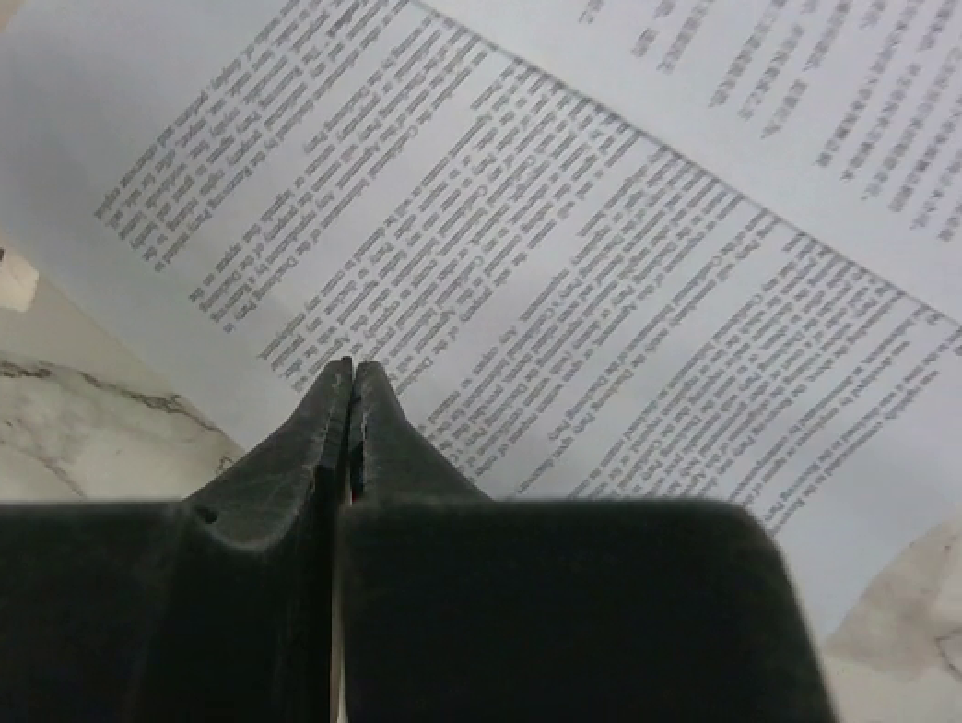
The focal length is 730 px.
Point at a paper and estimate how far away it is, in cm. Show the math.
Location: (277, 170)
Edge pixels: (3, 33), (899, 551)
Size in pixels = √((899 − 3)² + (551 − 33)²) = 1035 px
Physical size ≈ 30.5 cm
Depth = focal length × physical size / size in pixels = 730 × 30.5 / 1035 = 21.5 cm
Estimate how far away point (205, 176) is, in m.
0.201
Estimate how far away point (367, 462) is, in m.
0.092
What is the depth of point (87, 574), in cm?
3.2
